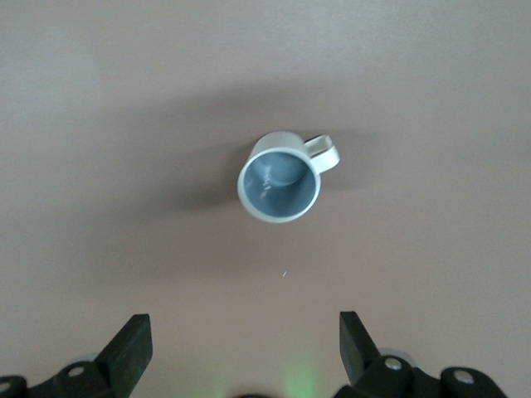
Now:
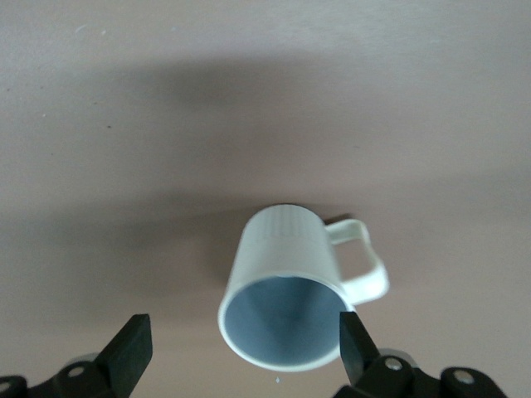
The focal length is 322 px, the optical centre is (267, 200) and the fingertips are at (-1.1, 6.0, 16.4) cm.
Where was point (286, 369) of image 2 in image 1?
[287, 219]
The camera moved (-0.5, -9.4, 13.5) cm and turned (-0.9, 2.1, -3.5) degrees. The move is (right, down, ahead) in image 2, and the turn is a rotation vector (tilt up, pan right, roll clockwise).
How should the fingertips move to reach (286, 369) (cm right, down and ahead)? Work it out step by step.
In image 1: (287, 219)
Lens distortion: small
Without the rotation = (287, 219) rotated by (0.9, -2.1, 3.5) degrees = (274, 215)
Disparity in y = 215 - 369 = -154 px
Pixels from centre = 215 - 200 = 15 px
Depth = (focal length * move down - pixels from centre * move ahead) / disparity = (322 * (-9.4) - 15 * 13.5) / (-154) = (-3026.8 - 202.5) / (-154) = -3229.3 / (-154) = 21.0 cm
Right of the camera = (x - centre x) * depth / focal length = (286 - 267) * 21.0 / 322 = 1.2 cm
Down from the camera = (y - centre y) * depth / focal length = (369 - 200) * 21.0 / 322 = 11.0 cm
Offset = (right, down, depth) - fingertips = (1.2, 11.0, 21.0) - (-1.1, 6.0, 16.4) = (2.3, 5.0, 4.6) cm
Between the fingers? no
